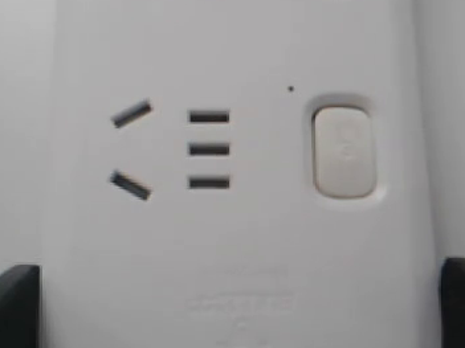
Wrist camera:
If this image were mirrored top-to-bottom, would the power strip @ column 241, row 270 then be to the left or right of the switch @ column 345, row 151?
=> Left.
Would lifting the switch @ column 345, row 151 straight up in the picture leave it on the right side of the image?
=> Yes.
